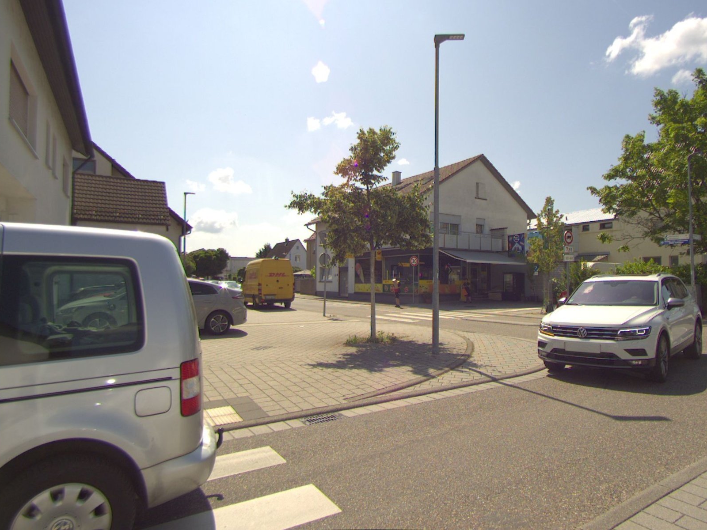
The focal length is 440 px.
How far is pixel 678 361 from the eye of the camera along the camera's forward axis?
7613 millimetres

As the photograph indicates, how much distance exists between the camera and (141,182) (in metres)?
22.9

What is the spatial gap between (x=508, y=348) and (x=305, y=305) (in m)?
15.3

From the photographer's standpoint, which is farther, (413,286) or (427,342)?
(413,286)

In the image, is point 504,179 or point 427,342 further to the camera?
point 504,179

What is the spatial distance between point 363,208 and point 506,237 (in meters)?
22.8

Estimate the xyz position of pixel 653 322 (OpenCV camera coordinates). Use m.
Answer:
(4.55, 0.84, 6.34)

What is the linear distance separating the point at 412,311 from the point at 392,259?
18.5 m

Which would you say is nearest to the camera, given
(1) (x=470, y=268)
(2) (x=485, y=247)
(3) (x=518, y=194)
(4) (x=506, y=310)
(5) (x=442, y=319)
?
(5) (x=442, y=319)

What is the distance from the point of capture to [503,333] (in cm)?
1248

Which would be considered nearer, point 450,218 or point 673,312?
point 673,312

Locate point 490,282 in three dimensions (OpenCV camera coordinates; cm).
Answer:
(1029, 121, 3201)

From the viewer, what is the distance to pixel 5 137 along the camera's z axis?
29.0ft

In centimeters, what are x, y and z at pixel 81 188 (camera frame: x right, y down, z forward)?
(-1248, -338, 2089)

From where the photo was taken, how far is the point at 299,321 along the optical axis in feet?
48.5

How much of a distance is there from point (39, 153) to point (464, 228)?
2486 cm

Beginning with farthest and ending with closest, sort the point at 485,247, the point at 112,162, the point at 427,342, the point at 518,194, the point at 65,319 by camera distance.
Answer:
the point at 518,194, the point at 485,247, the point at 112,162, the point at 427,342, the point at 65,319

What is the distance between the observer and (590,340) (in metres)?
6.52

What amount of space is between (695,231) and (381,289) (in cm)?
1910

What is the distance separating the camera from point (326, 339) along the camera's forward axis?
10386mm

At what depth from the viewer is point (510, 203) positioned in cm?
3378

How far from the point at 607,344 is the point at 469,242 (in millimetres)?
23672

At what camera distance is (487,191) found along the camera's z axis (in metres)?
32.4
